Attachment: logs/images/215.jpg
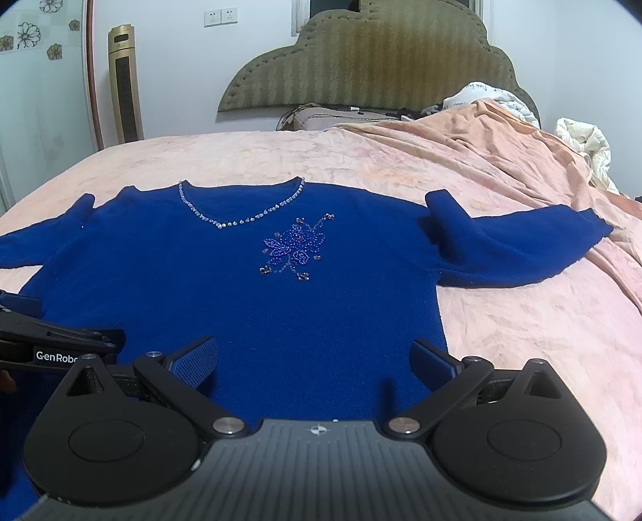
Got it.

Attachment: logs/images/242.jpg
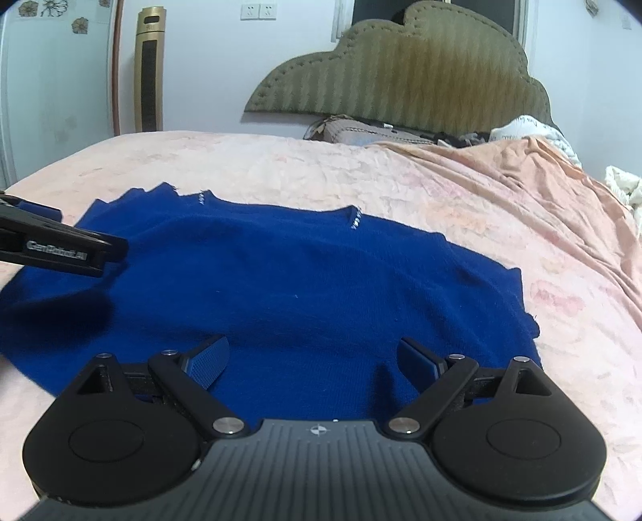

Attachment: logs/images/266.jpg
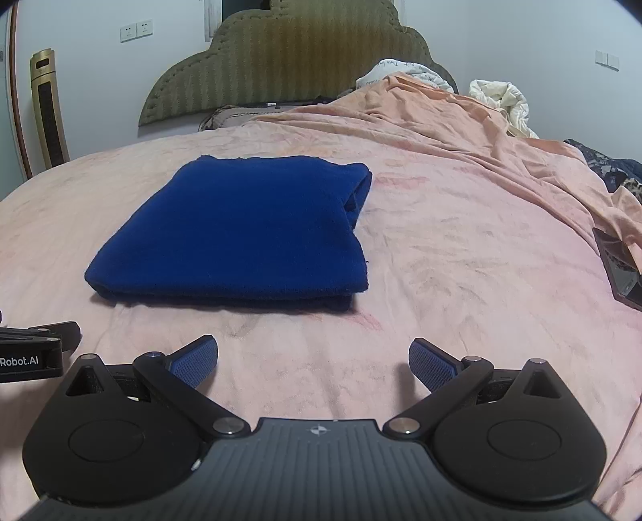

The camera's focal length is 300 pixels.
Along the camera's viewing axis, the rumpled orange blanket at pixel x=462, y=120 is twenty-three inches out.
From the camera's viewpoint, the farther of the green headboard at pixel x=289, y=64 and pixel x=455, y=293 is the green headboard at pixel x=289, y=64.
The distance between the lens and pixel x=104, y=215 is twelve inches.
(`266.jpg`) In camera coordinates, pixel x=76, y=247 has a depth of ten inches.
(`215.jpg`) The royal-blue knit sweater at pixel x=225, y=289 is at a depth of nine inches.
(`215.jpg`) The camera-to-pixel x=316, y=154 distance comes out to twenty-one inches.
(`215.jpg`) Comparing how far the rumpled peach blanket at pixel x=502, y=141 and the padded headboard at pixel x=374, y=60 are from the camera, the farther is the padded headboard.
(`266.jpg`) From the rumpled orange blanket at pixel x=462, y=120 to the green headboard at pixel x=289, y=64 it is forty-five inches.
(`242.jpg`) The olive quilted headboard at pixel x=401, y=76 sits forty-seven inches from the camera.
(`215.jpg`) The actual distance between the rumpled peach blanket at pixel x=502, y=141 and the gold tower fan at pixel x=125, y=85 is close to fifty-seven inches.
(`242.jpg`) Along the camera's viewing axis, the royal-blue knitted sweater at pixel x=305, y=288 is eight inches out.
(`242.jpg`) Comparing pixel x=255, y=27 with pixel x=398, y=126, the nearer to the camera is pixel x=255, y=27.
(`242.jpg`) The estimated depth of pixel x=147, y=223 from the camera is nine inches.
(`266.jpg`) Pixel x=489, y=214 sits twelve inches from the camera.
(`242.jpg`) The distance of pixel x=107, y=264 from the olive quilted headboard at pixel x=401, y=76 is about fifty-eight inches.
